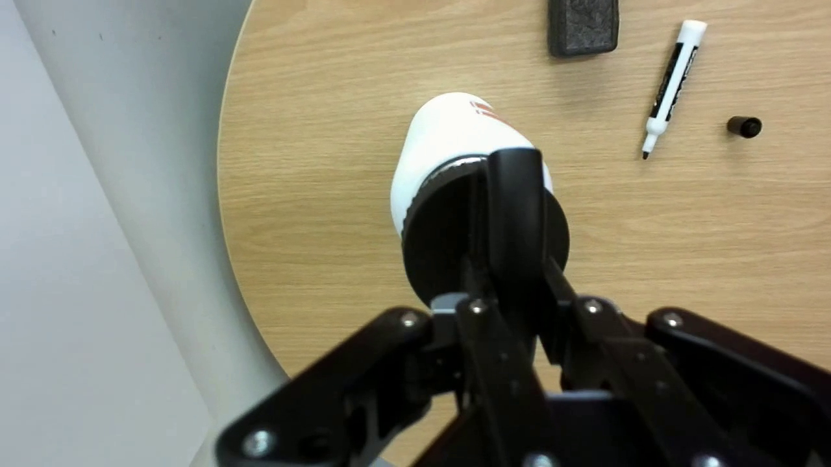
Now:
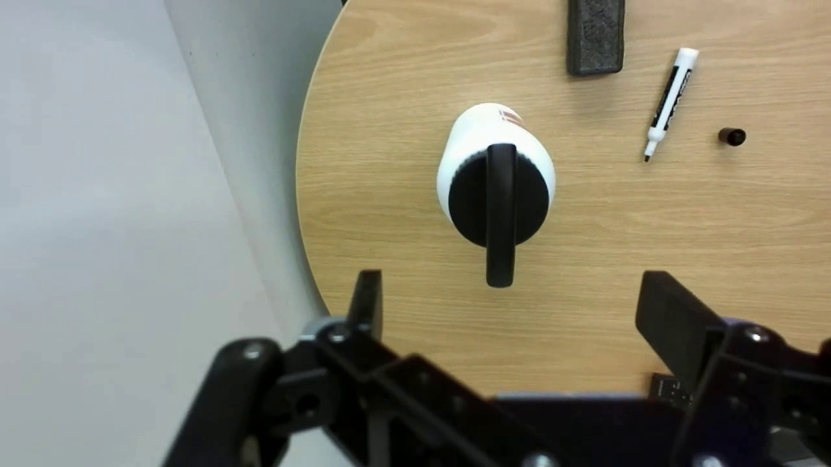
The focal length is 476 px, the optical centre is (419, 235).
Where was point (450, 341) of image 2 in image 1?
hidden
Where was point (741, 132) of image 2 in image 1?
[757, 121]
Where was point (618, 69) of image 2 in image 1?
[612, 47]
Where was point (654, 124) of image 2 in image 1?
[654, 115]
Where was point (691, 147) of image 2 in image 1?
[695, 140]
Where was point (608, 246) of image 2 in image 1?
[601, 260]
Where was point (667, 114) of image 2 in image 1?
[669, 102]
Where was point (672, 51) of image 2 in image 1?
[673, 25]
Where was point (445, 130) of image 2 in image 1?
[402, 127]
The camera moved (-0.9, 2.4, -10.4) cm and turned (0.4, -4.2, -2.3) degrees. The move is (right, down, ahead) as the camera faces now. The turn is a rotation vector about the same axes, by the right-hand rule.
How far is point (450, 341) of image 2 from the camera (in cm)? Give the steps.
Same point in image 1: hidden, so can't triangulate
Estimated depth ≈ 64.8 cm
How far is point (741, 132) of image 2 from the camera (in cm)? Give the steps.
Same point in image 1: (757, 121)
Lens distortion: small
Corrected for the turn = (757, 121) rotated by (-0.4, 4.2, 2.3) degrees = (816, 133)
Shift in x = 816 - 741 = 75 px
Pixels from centre = 816 - 419 = 397 px
Depth = (focal length * move right - pixels from centre * move ahead) / shift = (476 * (-0.9) - 397 * (-10.4)) / 75 = (-428.4 - (-4128.8)) / 75 = 3700.4 / 75 = 49.3 cm
